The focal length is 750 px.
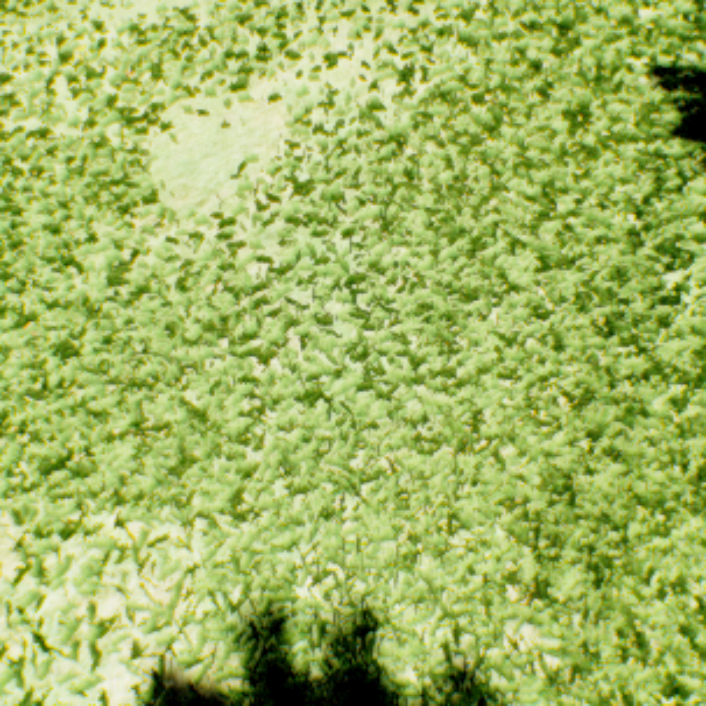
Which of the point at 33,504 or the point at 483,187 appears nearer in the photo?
the point at 33,504

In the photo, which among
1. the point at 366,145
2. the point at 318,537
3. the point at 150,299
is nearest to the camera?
the point at 318,537

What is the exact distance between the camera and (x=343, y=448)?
3.49 metres

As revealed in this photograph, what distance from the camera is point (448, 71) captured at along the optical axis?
538 centimetres

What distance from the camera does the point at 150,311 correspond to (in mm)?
4208

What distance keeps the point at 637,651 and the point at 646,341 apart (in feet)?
4.91

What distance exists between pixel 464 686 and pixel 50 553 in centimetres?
186

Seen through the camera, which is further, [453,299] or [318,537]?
[453,299]

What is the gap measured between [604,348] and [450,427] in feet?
2.97

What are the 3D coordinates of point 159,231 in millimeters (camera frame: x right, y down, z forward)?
(-1238, -786, 4697)

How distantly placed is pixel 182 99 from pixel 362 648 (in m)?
4.38

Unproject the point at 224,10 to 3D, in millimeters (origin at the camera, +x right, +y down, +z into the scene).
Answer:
(-1182, -3167, 6638)

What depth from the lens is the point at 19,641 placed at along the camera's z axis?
311 cm

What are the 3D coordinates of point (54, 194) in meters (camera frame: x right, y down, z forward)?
(-2.07, -1.11, 5.06)

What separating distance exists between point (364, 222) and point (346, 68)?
1.82 meters

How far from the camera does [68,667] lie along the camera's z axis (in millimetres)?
3072

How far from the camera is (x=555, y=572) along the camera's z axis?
3052 millimetres

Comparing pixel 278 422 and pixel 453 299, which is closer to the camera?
pixel 278 422

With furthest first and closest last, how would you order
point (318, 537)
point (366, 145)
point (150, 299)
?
point (366, 145) → point (150, 299) → point (318, 537)

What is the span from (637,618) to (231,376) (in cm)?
214

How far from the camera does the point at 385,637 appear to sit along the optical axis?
3016mm

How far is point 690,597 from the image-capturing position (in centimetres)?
300

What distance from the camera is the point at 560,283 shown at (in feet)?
13.0
